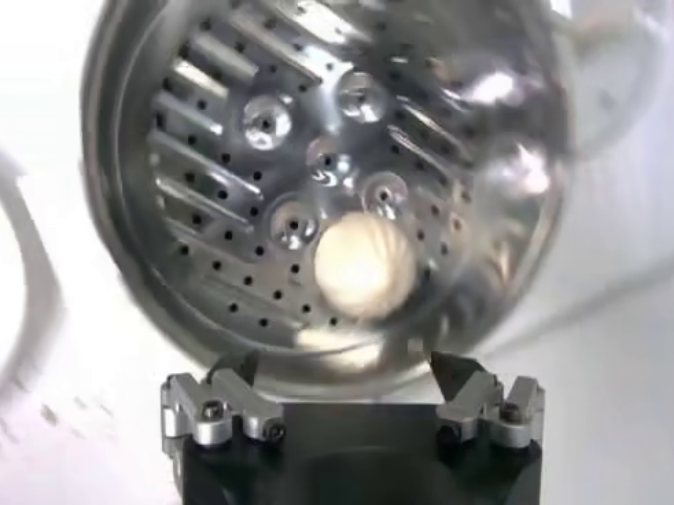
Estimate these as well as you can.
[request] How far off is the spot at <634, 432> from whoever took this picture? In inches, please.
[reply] 14.5 in
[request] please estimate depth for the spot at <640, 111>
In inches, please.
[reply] 25.7 in
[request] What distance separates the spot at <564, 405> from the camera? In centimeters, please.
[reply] 42.1 cm
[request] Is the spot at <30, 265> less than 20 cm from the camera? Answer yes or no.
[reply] no
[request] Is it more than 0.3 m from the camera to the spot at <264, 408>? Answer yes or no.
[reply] no
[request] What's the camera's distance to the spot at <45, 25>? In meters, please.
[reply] 0.401 m
